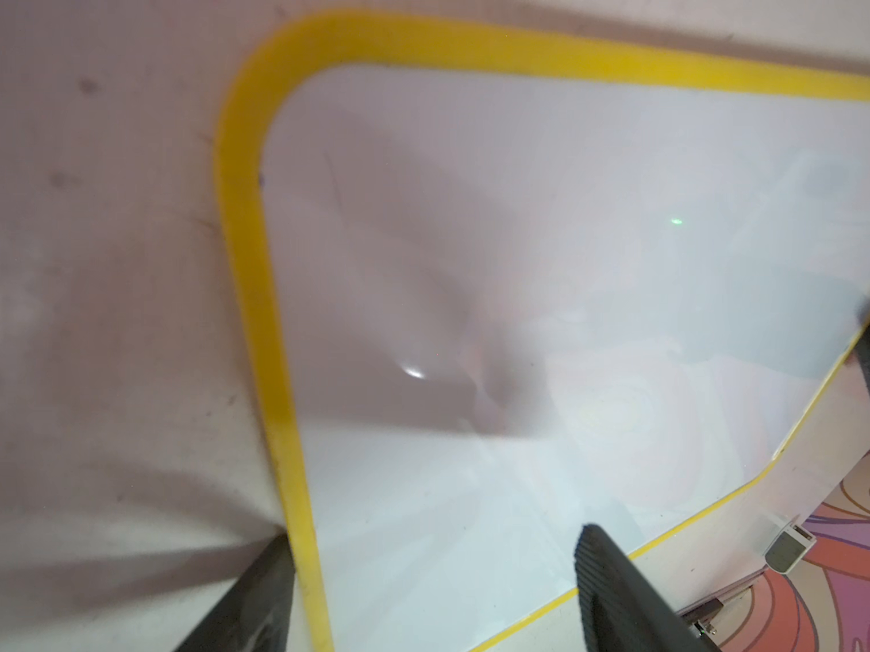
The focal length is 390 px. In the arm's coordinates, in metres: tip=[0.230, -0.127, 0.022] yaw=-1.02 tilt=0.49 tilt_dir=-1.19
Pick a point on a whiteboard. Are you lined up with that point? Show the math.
Whiteboard: pixel (582, 274)
Spot straight below the gripper: (399, 509)
Offset right in the picture ≈ 0.042 m
Offset up in the picture ≈ 0.060 m
Picture right, in the arm's axes = (cos(yaw), sin(yaw)) = (cos(-1.02), sin(-1.02)) = (0.523, -0.852)
Picture up, in the arm's axes = (-sin(yaw), cos(yaw)) = (0.852, 0.523)
Move = offset right × picture right + offset up × picture up = 0.042 × (0.523, -0.852) + 0.060 × (0.852, 0.523) = (0.073, -0.004) m
New position = tip + move = (0.230, -0.127) + (0.073, -0.004) = (0.303, -0.131) m
Distance to move = √(0.073² + (-0.004)²) = 0.073 m
Lined up (within 0.02 m)? 0.073 ≥ 0.02, so no
